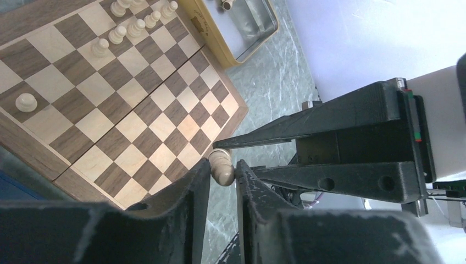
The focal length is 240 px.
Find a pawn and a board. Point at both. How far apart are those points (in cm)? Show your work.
Pawn: at (117, 33), depth ~ 27.6 cm
Board: at (131, 115), depth ~ 30.1 cm
Offset across the image ~ 9.5 cm
Depth offset = 30.1 - 27.6 = 2.5 cm
Straight-line distance = sqrt(offset across the image**2 + depth offset**2) = sqrt(9.5**2 + 2.5**2) = 9.8 cm
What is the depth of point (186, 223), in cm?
7.7
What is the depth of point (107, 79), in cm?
28.4
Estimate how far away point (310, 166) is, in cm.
15.4
